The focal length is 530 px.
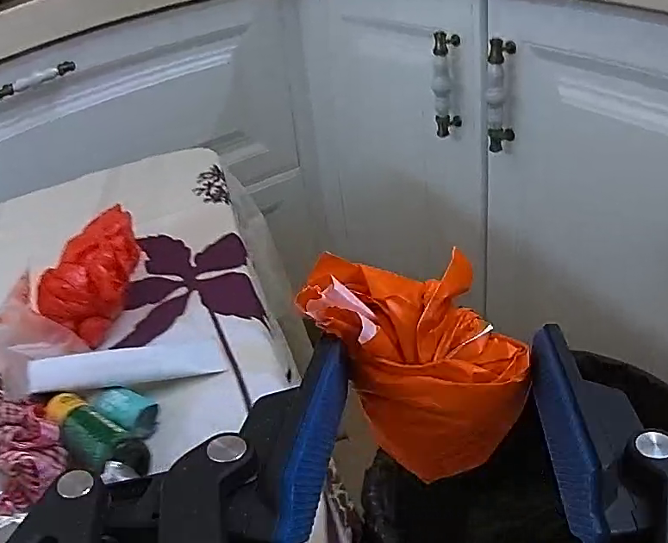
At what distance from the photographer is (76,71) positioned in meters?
0.638

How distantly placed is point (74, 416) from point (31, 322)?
0.058 m

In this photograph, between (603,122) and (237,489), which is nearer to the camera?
(237,489)

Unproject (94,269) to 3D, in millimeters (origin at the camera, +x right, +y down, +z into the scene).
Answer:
(-125, 2, 256)

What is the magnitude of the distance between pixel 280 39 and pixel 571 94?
513 mm

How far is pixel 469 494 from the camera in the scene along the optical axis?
0.475 meters

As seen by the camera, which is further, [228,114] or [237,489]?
[228,114]

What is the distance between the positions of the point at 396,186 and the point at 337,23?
252mm

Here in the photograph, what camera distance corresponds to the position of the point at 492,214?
1.935 feet

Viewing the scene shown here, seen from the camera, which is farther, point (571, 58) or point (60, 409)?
point (571, 58)

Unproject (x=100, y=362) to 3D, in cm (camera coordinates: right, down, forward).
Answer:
(-10.7, 4.2, 22.1)

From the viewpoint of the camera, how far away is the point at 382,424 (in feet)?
0.392

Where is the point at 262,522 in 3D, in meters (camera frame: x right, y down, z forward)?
(-0.012, 0.037, 0.072)

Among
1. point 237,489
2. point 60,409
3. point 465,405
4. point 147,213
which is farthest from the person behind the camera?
point 147,213

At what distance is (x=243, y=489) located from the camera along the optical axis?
0.079 meters

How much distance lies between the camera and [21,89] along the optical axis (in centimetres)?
59.2

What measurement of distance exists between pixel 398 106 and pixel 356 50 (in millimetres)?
110

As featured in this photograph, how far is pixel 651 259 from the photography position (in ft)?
1.380

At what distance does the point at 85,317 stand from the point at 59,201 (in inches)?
9.24

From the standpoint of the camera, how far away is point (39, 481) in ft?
0.564

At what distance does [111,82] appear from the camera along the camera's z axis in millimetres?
676

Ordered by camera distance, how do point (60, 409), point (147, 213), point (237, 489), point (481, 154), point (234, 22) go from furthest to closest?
point (234, 22) → point (481, 154) → point (147, 213) → point (60, 409) → point (237, 489)
